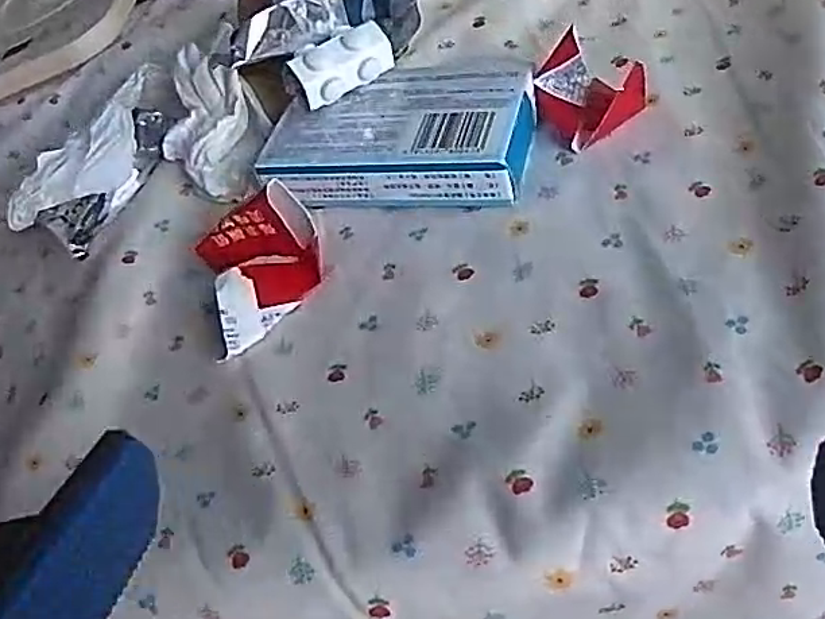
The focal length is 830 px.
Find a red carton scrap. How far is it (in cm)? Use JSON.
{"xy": [267, 252], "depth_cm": 30.4}
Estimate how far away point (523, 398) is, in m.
0.247
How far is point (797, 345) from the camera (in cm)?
22.7
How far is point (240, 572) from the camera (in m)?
0.222
